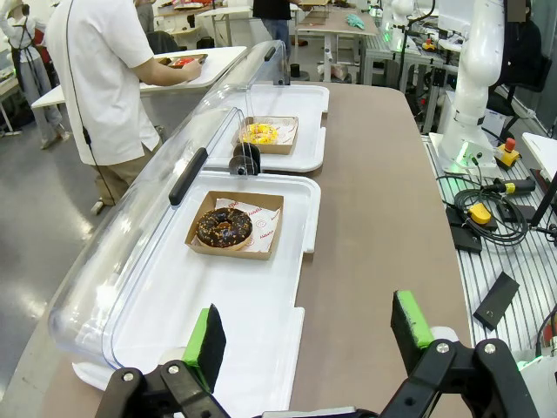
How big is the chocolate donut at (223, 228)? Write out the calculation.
Real size ≈ 9.1 cm
Edge pixels: (197, 229), (251, 229)
Apparent size = 251 - 197 = 54 px
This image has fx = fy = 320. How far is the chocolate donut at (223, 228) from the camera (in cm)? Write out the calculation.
Distance from the camera = focal length · real size / apparent size = 320 · 9.1 / 54 = 53.9 cm
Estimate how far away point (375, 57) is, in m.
2.061
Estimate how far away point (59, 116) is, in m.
2.542
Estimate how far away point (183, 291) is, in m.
0.452
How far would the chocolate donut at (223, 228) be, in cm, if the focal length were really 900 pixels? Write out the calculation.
Distance from the camera = focal length · real size / apparent size = 900 · 9.1 / 54 = 151.7 cm
